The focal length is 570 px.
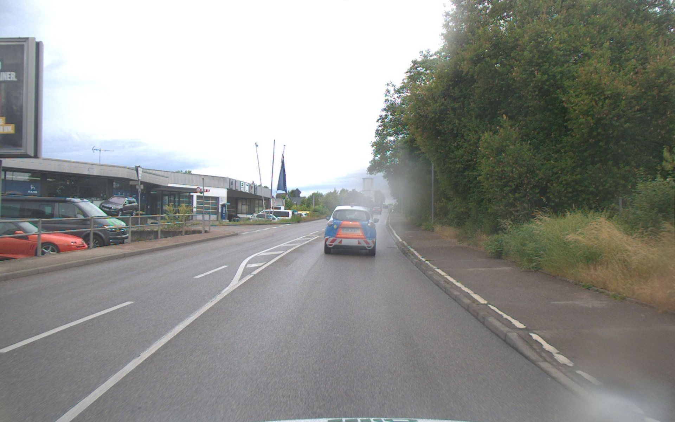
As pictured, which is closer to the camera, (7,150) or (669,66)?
(7,150)

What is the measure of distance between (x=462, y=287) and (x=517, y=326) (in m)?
3.51

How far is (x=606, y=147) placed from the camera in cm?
1677

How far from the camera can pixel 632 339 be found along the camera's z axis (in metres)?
6.40

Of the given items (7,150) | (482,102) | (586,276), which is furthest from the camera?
(482,102)

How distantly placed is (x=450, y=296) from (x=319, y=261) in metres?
6.40

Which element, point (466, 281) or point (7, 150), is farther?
point (7, 150)

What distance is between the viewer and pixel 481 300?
9.07 m

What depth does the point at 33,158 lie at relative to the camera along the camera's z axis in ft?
47.0

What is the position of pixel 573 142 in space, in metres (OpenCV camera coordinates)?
(7.27, -1.96, 17.89)

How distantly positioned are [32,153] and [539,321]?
12.5 metres

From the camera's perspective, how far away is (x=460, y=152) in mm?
21026

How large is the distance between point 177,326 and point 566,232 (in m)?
8.06

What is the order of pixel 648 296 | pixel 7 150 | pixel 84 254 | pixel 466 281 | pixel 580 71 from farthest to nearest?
pixel 580 71
pixel 84 254
pixel 7 150
pixel 466 281
pixel 648 296

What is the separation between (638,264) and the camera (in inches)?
375

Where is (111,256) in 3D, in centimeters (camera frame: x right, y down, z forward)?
(-613, 124, 1503)

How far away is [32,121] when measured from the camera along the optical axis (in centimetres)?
1404

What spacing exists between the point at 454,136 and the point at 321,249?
6791mm

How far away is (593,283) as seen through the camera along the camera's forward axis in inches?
401

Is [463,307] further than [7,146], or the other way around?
[7,146]

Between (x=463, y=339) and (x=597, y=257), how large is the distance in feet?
17.8

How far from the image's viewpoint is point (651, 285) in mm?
8653

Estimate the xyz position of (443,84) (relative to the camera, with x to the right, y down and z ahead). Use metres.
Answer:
(3.92, -4.57, 22.07)
